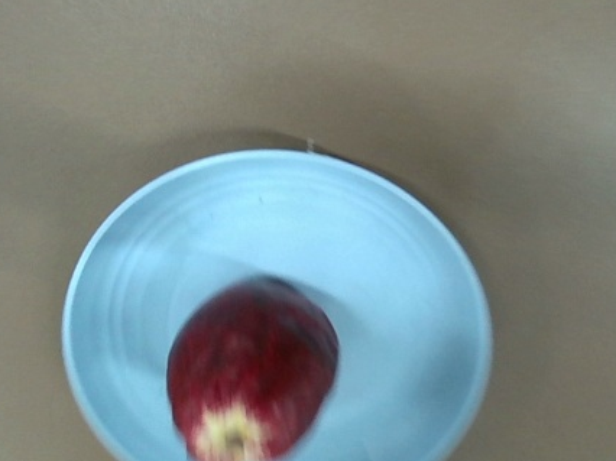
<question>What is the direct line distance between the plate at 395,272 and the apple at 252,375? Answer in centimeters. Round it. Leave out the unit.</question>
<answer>9</answer>
